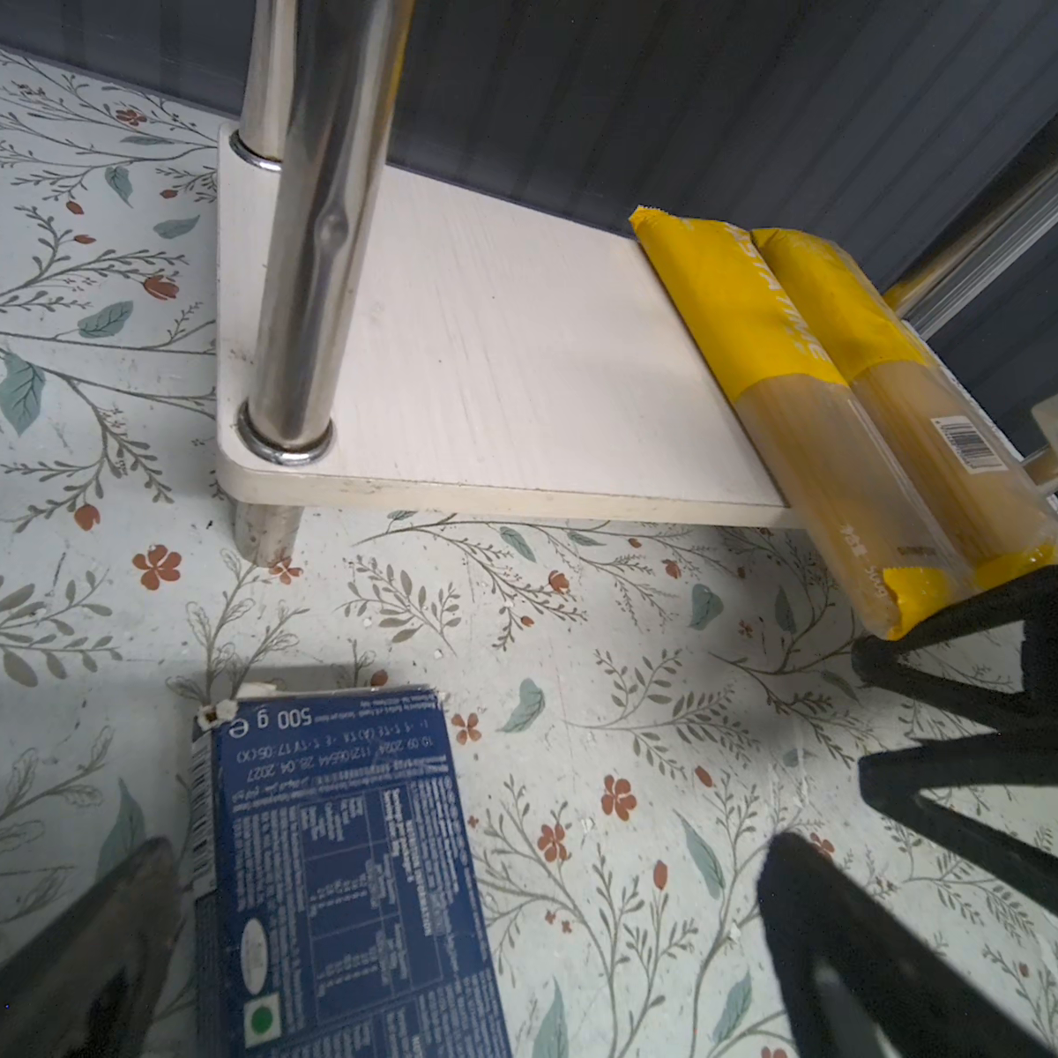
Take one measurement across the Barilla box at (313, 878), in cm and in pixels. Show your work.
True span ~ 7.6 cm
Endpoints: (193, 885), (472, 871)
Apparent span = sqrt((472 - 193)**2 + (885 - 871)**2) = 279 px
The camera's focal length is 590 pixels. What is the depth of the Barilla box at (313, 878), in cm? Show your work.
Distance = focal length * true span / apparent span = 590 * 7.6 / 279 = 16.1 cm
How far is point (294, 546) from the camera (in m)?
0.24
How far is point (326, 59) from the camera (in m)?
0.11
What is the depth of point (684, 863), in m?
0.23
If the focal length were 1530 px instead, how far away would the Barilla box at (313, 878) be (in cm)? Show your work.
Distance = focal length * true span / apparent span = 1530 * 7.6 / 279 = 41.7 cm
